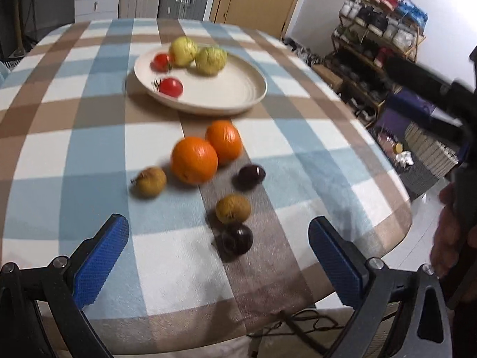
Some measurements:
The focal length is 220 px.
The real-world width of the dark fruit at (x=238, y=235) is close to 28 millimeters.
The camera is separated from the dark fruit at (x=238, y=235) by 177 millimeters.
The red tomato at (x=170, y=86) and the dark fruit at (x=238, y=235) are 221 millimeters apart.
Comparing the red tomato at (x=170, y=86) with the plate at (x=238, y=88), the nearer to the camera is the red tomato.
